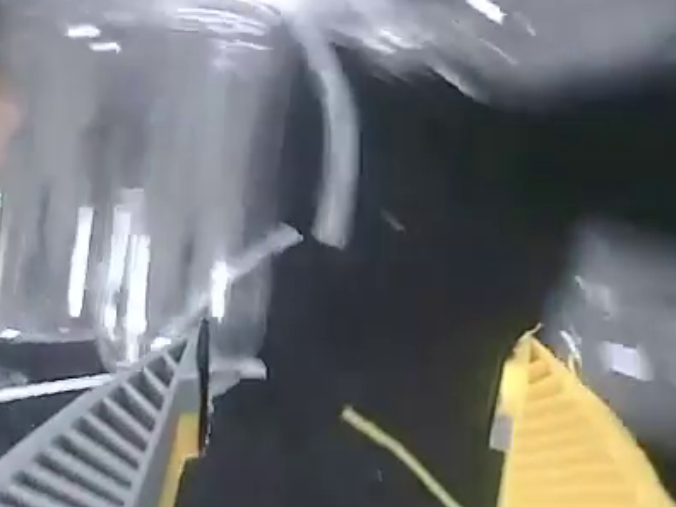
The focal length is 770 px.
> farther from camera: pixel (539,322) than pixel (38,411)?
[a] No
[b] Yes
a
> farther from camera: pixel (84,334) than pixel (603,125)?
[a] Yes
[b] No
a
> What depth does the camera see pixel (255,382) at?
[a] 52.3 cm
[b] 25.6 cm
b
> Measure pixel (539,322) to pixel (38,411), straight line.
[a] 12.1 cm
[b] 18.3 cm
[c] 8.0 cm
b
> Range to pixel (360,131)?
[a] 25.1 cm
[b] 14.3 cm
a
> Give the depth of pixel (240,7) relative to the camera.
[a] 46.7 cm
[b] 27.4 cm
b
